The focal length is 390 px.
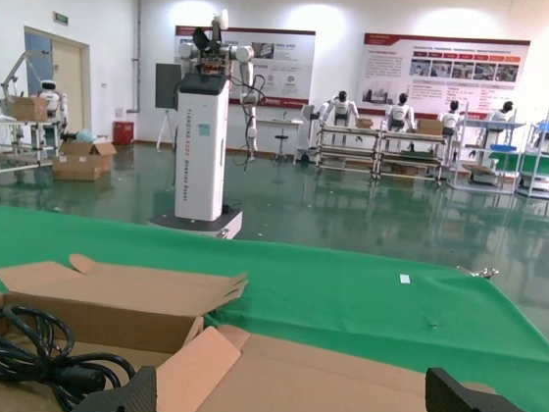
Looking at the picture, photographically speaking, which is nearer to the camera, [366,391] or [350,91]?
[366,391]

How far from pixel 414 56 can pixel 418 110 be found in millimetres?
837

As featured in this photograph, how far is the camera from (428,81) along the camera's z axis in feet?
20.437

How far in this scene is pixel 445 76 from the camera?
618.1cm

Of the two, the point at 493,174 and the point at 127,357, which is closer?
the point at 127,357

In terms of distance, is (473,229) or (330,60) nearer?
(473,229)

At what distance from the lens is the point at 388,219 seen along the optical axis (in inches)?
159.37

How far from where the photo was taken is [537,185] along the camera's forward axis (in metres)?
5.486

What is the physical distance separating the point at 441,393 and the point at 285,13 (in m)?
6.963

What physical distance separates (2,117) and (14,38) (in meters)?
1.328

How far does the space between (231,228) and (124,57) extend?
213.93 inches

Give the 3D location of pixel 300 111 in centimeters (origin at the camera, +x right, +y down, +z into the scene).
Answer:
(43.5, -160.4, 659.6)

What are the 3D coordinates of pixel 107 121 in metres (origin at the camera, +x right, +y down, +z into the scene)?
(-2.909, -1.475, 6.603)

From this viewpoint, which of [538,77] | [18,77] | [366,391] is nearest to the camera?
[366,391]

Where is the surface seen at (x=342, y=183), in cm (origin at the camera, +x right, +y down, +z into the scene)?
(95.5, -30.8, 546.8)

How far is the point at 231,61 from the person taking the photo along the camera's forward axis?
2.615 meters

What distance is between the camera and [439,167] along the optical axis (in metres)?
5.928

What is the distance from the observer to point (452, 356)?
481 millimetres

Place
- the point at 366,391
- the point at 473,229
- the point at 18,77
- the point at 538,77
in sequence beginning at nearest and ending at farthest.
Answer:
1. the point at 366,391
2. the point at 473,229
3. the point at 18,77
4. the point at 538,77

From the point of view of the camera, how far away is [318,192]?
4.892 meters

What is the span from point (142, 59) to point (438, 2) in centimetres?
500.9

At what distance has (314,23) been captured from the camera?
6.294 meters

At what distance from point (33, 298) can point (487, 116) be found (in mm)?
6932
